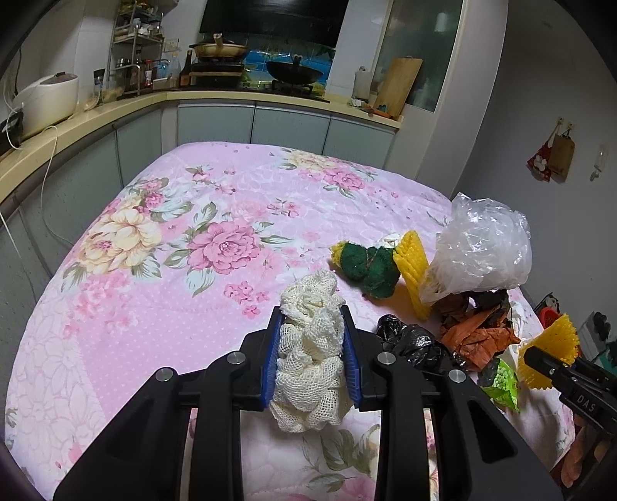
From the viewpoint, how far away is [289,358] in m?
0.089

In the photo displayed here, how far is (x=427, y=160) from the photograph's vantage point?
95.1cm

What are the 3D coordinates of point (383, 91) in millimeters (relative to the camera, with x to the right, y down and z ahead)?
(443, -974, 1112)

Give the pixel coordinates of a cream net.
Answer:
(312, 347)

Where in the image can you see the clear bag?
(482,246)

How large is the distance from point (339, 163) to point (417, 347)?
416mm

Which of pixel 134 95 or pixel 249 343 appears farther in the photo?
pixel 134 95

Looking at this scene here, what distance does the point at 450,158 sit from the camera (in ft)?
3.128

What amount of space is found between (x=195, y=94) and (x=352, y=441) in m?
1.183

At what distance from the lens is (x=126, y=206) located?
0.231 m

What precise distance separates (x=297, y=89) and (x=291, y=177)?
3.548 feet

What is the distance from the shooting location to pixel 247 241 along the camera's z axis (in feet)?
0.781

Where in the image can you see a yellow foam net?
(555, 339)

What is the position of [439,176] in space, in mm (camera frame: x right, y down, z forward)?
(661, -399, 1021)

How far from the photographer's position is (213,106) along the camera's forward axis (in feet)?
2.761

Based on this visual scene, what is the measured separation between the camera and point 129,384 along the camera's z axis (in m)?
0.106

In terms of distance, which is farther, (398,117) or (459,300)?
(398,117)

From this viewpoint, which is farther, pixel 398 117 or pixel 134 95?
pixel 398 117

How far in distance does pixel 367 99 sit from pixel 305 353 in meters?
1.695

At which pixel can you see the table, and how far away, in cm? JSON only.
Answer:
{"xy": [162, 216], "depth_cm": 23.8}

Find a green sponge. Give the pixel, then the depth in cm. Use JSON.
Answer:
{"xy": [366, 266], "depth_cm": 21.0}

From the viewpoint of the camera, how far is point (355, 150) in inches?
45.05
